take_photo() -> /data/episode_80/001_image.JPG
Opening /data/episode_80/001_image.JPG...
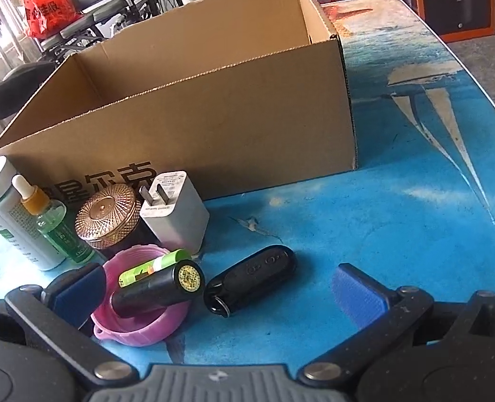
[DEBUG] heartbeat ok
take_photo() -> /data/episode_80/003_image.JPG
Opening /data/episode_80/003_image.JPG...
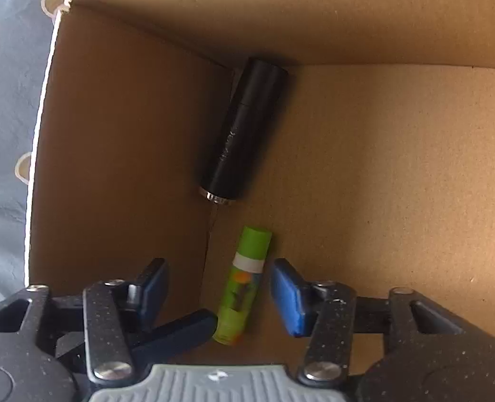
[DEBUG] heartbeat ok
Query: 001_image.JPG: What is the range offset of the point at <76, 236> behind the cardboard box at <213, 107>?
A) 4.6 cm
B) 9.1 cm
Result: A
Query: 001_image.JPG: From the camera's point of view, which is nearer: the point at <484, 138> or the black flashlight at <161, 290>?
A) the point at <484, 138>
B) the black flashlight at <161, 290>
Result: B
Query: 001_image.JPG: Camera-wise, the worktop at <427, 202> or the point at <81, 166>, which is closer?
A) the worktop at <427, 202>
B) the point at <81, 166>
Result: A
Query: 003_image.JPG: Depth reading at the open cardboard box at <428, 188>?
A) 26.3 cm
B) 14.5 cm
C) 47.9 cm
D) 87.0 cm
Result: B
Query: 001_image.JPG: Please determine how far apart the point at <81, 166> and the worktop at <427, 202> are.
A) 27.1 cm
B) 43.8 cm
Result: A
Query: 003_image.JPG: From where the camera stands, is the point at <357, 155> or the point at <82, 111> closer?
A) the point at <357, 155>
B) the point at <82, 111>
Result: B
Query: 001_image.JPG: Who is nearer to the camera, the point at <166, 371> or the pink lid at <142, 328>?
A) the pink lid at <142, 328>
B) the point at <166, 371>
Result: B
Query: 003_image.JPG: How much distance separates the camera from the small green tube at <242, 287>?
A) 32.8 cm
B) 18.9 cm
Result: B
